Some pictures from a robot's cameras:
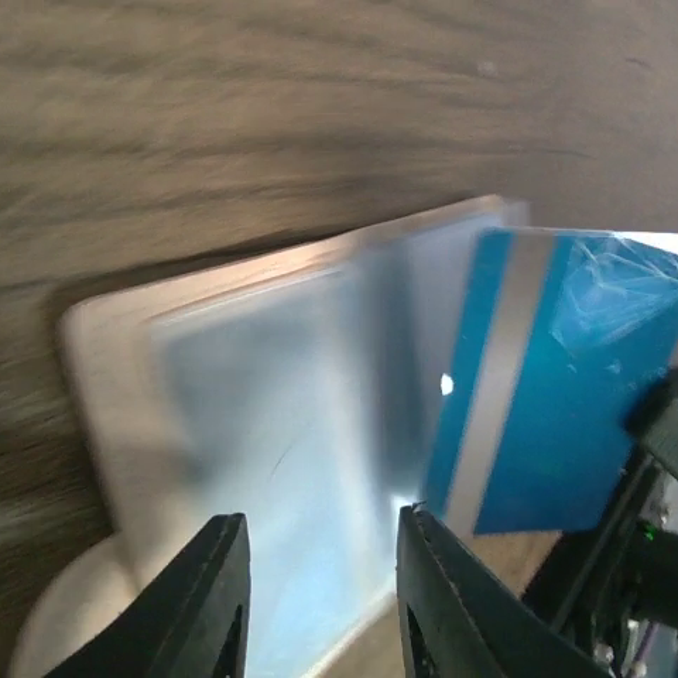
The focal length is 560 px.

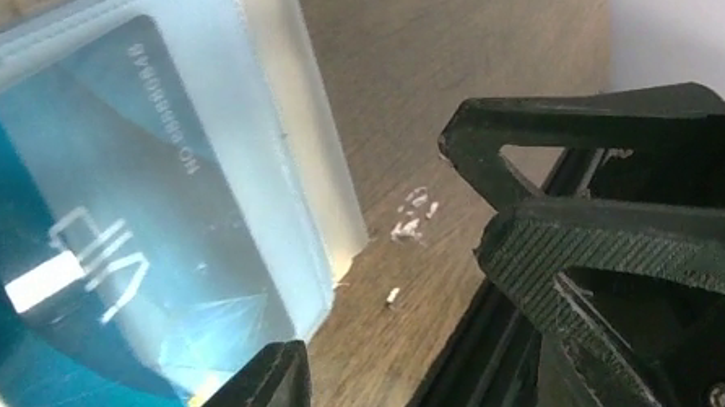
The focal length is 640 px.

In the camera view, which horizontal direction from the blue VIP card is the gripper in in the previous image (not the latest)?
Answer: left
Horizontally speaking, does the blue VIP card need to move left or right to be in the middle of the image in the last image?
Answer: right
